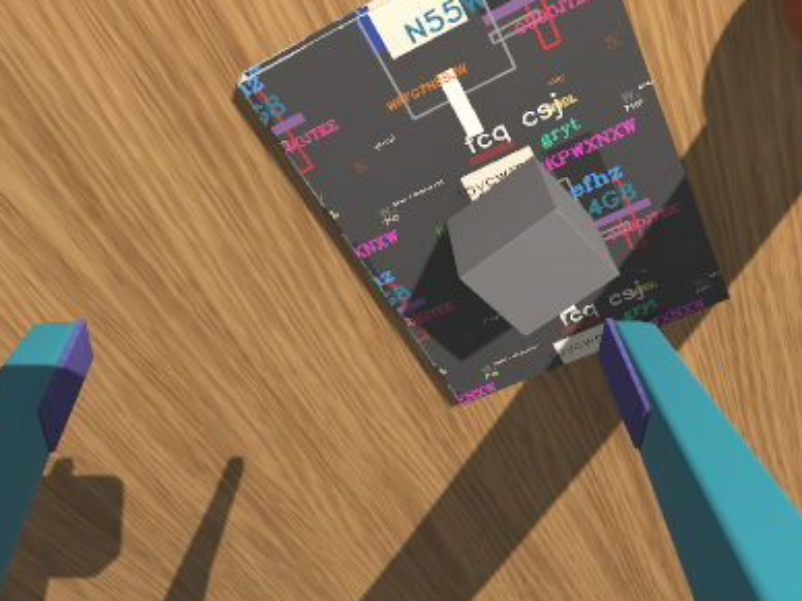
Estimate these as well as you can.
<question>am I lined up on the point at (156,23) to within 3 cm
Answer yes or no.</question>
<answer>No</answer>
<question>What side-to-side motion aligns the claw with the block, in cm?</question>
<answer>Right 5.9 cm</answer>
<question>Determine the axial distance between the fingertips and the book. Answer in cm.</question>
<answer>17.3 cm</answer>
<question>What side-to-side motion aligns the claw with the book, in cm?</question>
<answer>Right 4.3 cm</answer>
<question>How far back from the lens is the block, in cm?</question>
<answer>26.3 cm</answer>
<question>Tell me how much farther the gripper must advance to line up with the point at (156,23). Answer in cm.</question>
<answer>17.9 cm</answer>
